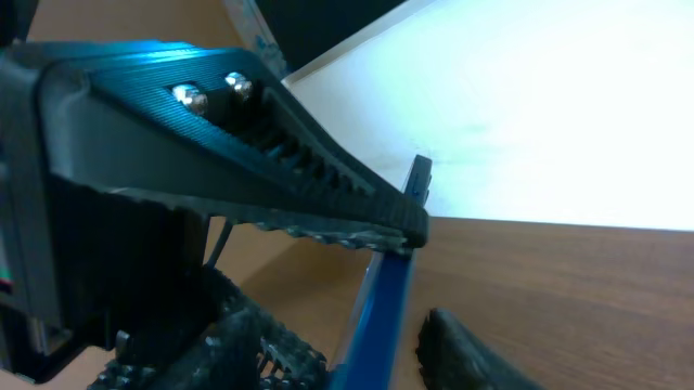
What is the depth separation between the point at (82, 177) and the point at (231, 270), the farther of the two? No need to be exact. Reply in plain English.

The point at (231, 270) sits 78 centimetres further back.

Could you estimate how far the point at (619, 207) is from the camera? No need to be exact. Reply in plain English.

Roughly 45 centimetres from the viewpoint.

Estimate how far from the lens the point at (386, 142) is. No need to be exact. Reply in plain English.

About 71 centimetres from the camera.

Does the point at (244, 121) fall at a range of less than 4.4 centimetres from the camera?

no

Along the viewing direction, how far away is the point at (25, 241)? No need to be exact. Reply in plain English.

The camera is 8 centimetres from the point at (25, 241).

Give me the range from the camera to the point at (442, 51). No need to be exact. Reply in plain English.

Depth: 52 centimetres.

